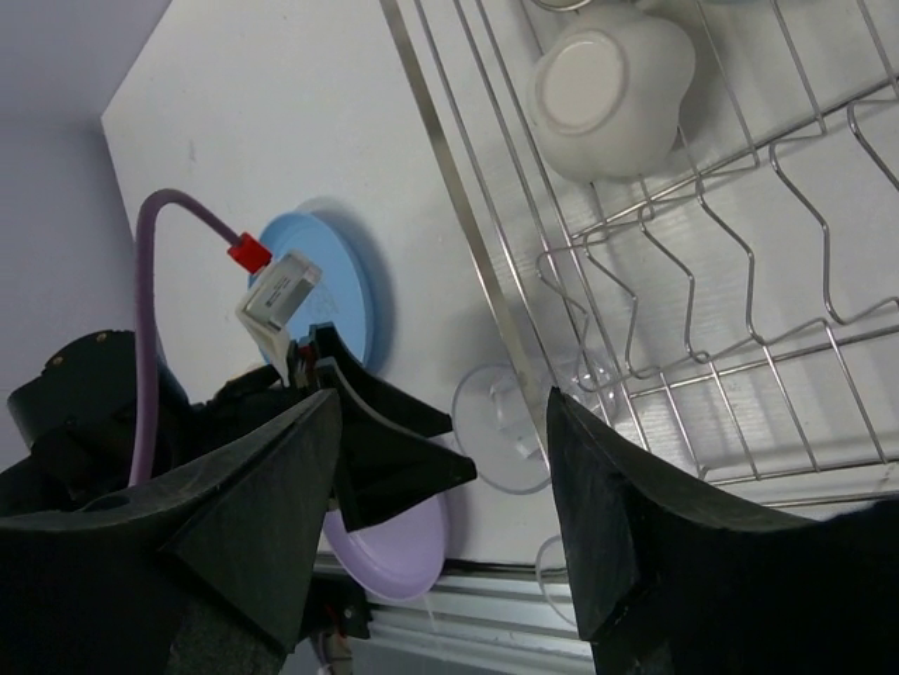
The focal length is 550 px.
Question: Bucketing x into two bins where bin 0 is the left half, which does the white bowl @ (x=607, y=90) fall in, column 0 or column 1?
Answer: column 1

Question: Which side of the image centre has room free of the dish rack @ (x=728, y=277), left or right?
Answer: left

